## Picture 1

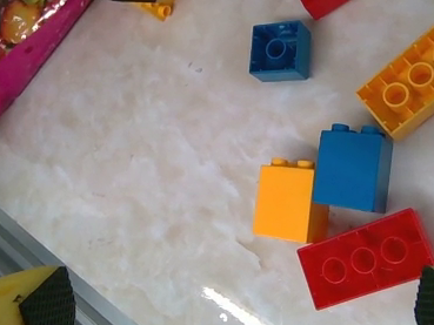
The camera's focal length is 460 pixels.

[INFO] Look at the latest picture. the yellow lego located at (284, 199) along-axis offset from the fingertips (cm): 13.3
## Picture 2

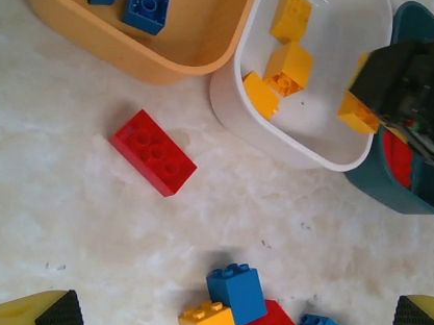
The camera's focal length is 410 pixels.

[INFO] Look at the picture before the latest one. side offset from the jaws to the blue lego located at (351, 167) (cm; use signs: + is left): -5.4
